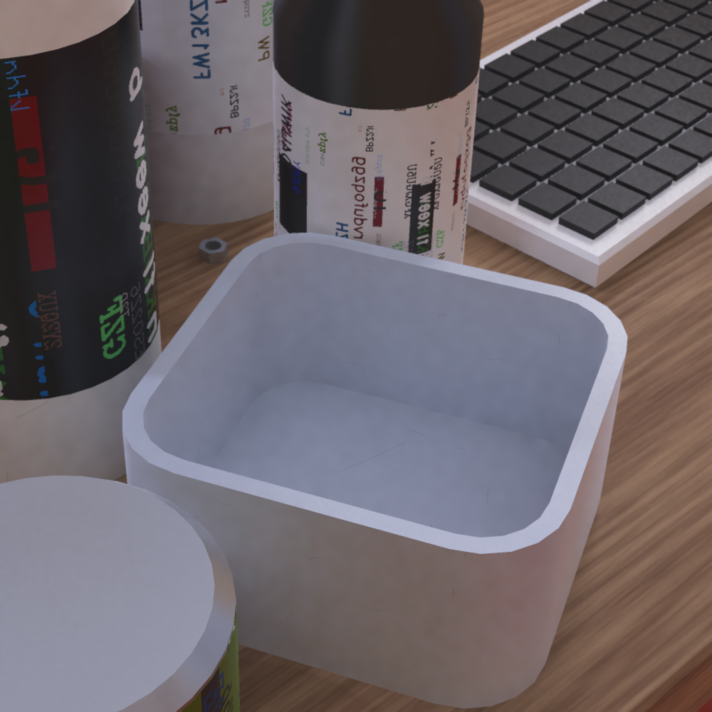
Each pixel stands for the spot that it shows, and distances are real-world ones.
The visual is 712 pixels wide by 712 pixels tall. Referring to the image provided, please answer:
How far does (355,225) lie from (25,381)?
11.3 cm

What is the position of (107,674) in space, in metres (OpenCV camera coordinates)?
(-0.045, 0.058, 0.273)

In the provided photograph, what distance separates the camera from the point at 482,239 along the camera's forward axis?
58.3 centimetres

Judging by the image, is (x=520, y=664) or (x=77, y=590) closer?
(x=77, y=590)

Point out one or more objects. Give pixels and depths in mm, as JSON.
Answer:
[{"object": "nut", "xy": [213, 250], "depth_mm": 563}]

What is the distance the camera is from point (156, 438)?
1.390ft

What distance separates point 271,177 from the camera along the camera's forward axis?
1.923 ft

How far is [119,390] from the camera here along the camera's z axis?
0.454 metres

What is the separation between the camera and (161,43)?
1.767ft

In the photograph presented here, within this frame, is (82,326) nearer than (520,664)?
No

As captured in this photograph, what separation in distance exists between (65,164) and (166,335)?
14.1 centimetres

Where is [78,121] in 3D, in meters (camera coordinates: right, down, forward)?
(-0.072, -0.061, 0.393)

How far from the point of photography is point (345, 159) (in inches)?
18.04

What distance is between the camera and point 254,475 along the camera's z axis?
471 millimetres

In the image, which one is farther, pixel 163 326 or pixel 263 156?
pixel 263 156

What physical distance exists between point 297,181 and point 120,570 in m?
0.207

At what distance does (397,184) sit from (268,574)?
0.133m

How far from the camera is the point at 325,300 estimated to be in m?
0.486
